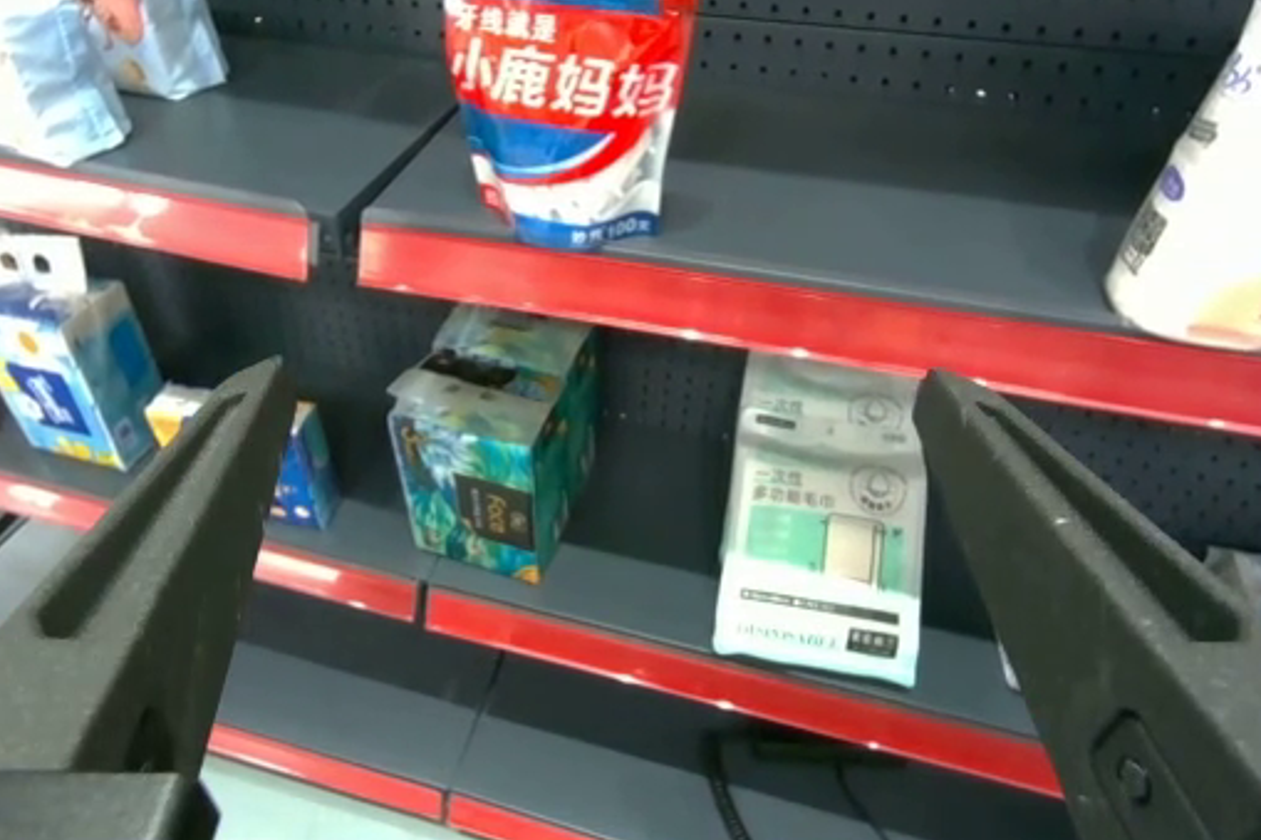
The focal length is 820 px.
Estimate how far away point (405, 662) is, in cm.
106.3
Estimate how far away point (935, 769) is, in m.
0.98
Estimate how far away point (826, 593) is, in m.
0.70
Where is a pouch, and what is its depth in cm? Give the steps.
Pixel: (571, 95)
Endpoints: (464, 110), (675, 110)
Span in the image = 675 - 464 = 211 px
Actual span ~ 12.1 cm
Distance = focal length * actual span / span in the image = 820 * 12.1 / 211 = 47.0 cm
